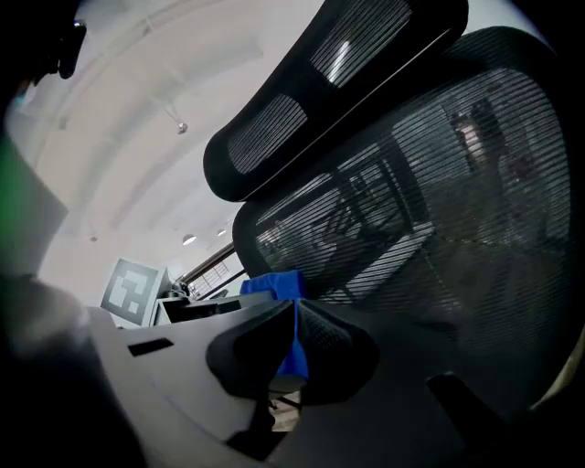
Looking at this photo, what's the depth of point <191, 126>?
81.2 in
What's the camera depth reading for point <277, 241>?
8.0 in
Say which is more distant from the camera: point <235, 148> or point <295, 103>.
Point <235, 148>
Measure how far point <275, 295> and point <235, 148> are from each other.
8.2 in
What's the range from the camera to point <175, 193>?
129.9 in
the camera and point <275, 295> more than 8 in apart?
No
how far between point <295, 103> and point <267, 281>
8.3 in
